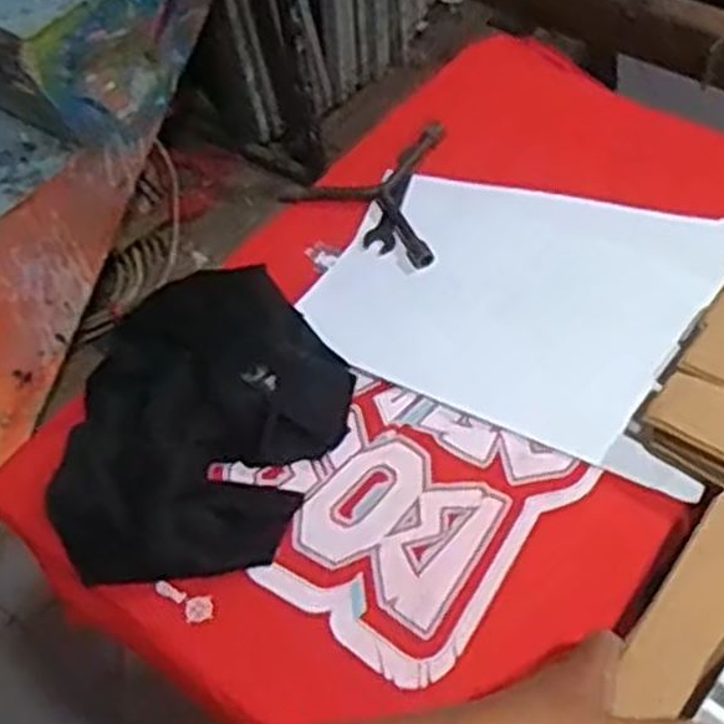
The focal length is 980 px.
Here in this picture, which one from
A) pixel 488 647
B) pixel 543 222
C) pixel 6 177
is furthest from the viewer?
pixel 6 177

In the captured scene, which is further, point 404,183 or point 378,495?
point 404,183

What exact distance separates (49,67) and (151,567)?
37.44 inches

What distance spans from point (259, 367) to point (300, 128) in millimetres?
1387

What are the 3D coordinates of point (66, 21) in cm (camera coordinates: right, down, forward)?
(-40.7, -47.3, 135.4)

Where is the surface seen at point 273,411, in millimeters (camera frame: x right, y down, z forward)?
(-58, 32, 670)

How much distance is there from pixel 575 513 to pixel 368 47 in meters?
1.66

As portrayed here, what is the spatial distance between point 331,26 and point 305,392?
1524mm

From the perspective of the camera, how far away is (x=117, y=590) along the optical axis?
0.63 m

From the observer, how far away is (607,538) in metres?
0.62

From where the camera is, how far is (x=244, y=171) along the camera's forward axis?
2.06m

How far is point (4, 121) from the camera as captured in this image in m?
1.40

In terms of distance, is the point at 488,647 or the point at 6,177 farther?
the point at 6,177

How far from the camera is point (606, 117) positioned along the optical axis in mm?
883

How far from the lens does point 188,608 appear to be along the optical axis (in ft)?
2.06

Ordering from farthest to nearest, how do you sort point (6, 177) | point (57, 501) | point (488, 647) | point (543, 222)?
point (6, 177) → point (543, 222) → point (57, 501) → point (488, 647)

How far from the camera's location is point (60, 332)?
5.256 feet

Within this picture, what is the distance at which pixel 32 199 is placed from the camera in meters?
1.44

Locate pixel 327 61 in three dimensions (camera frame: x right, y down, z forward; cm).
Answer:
(-7.2, -64.4, 205.6)

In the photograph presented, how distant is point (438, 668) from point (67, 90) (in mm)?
1082

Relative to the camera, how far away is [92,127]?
144.9 centimetres

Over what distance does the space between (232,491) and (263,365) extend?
0.279ft

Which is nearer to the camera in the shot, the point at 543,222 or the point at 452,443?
the point at 452,443
